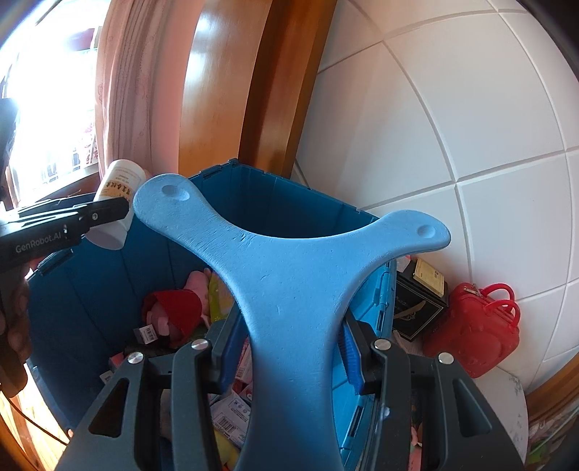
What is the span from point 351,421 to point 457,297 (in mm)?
500

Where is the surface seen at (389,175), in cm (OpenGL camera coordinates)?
(26.5, 18.2, -52.3)

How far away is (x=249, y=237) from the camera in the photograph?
130 mm

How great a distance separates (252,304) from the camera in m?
0.10

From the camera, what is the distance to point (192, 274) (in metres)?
0.47

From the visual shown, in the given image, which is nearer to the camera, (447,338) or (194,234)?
(194,234)

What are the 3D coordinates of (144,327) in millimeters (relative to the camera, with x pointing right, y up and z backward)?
(-258, -147, -316)

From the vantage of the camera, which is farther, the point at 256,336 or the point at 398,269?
the point at 398,269

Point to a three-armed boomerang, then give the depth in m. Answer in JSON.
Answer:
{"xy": [289, 290], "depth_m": 0.111}

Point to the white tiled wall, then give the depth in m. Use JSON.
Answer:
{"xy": [452, 126], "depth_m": 0.373}

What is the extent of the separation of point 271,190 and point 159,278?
0.32 m

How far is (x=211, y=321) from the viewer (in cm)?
40.9

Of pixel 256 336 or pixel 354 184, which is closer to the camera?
pixel 256 336

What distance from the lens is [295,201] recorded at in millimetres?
501

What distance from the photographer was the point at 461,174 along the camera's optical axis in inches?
16.14

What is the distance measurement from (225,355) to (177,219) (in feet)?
0.32

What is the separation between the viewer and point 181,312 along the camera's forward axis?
36.2 cm

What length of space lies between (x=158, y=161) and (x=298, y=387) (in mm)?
1394

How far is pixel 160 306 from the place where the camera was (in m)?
0.35

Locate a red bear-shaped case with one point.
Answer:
[474, 330]
